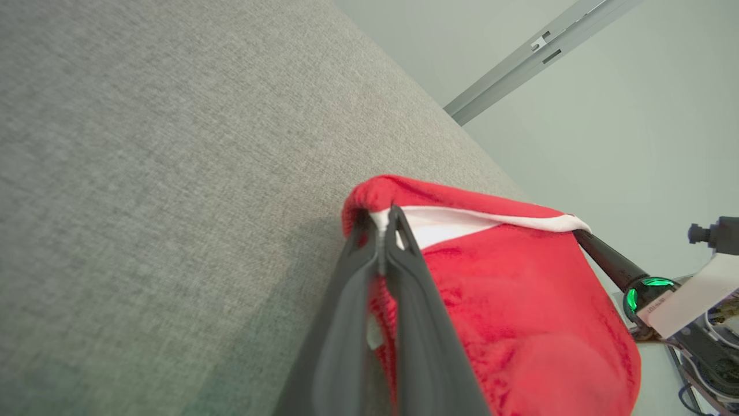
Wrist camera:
From the camera, how far is the surface at column 585, row 87?
(A) 0.80 meters
(B) 0.57 meters
B
How far apart are the surface at column 353, row 166 and the surface at column 585, row 87 in real space, point to point?
(A) 1.77 meters
(B) 1.07 meters
(C) 0.65 meters
C
Please estimate how far the surface at column 255, row 320 lies from the surface at column 76, row 337.
(A) 0.03 meters
(B) 0.05 meters
B
I need to know if the surface at column 208, row 401 is closer than 0.04 meters to the camera.
(A) Yes
(B) No
B
Check if the surface at column 286, row 129 is closer to camera than the surface at column 76, row 337.
(A) Yes
(B) No
B
Tell me the distance from the viewpoint to the surface at column 353, row 166.
(A) 0.51 meters
(B) 0.92 meters
(C) 0.28 meters
(D) 0.16 meters
D
Estimate how far from the lens the surface at column 255, row 320 is.
(A) 0.28 meters
(B) 0.16 meters
(C) 0.09 meters
C
